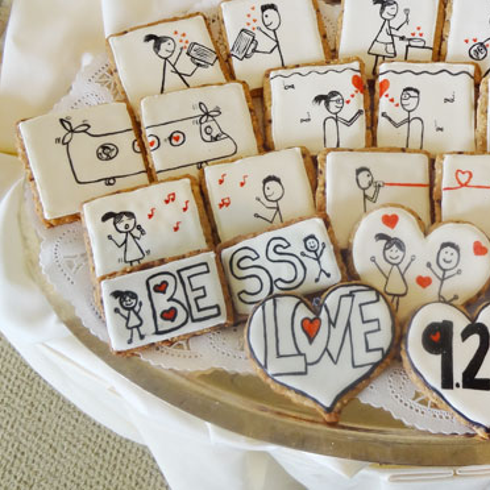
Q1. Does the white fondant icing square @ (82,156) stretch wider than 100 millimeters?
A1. No.

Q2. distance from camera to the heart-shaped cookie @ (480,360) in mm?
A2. 587

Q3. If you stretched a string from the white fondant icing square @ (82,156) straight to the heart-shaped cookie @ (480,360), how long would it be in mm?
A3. 264

